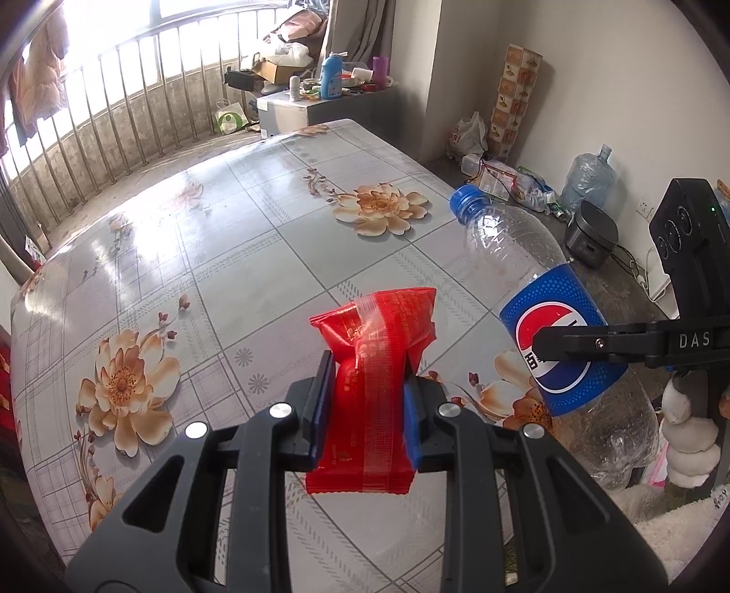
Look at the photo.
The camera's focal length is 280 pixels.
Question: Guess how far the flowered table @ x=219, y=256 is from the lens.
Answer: approximately 24.5cm

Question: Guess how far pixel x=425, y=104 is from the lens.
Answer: approximately 113.3cm

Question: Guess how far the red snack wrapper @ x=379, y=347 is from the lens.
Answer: approximately 10.1cm

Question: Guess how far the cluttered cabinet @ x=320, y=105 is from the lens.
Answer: approximately 83.6cm

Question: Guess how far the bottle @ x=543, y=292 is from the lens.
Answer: approximately 13.7cm

